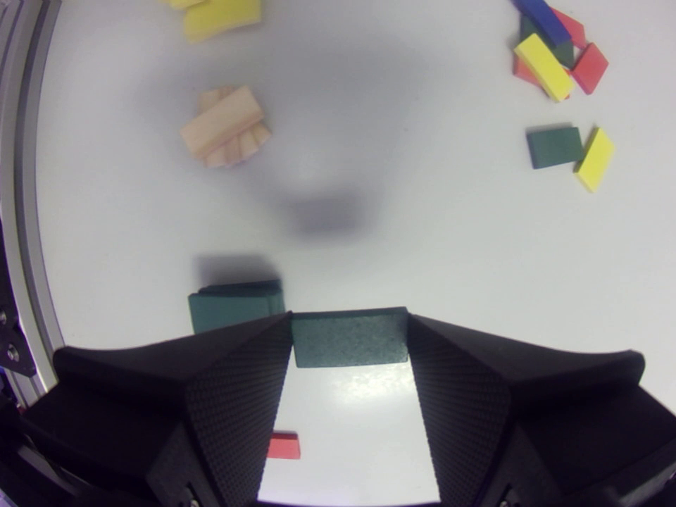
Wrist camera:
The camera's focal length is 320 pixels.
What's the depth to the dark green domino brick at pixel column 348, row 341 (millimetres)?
around 135 mm
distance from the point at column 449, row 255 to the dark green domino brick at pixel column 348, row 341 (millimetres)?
around 75 mm
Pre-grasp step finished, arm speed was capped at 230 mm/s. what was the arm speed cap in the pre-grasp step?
230 mm/s
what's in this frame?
A black two-finger gripper is holding a dark green block above a white surface with yellow, red, blue, green and wood-coloured blocks scattered or piled on it.
